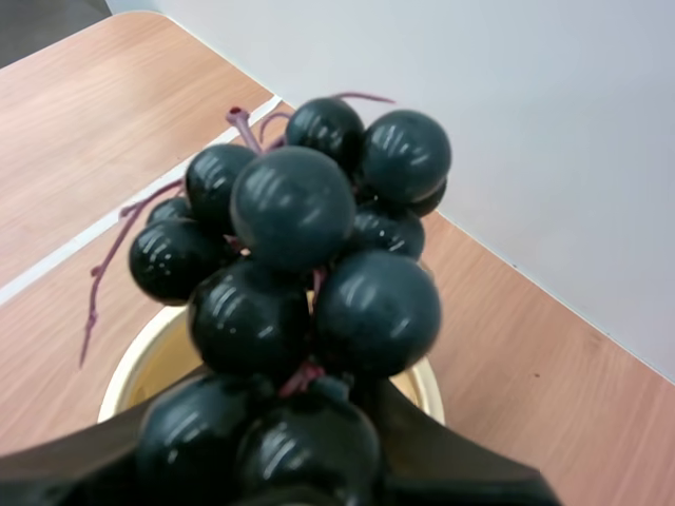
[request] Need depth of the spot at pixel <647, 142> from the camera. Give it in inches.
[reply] 7.4 in
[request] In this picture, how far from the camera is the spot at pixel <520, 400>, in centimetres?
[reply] 27.1 cm
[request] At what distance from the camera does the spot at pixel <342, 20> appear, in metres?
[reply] 0.270 m
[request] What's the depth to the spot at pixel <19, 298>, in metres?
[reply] 0.288 m
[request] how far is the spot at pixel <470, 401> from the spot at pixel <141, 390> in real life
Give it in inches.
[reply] 7.9 in
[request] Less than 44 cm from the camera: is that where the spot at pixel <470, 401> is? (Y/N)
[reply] Y
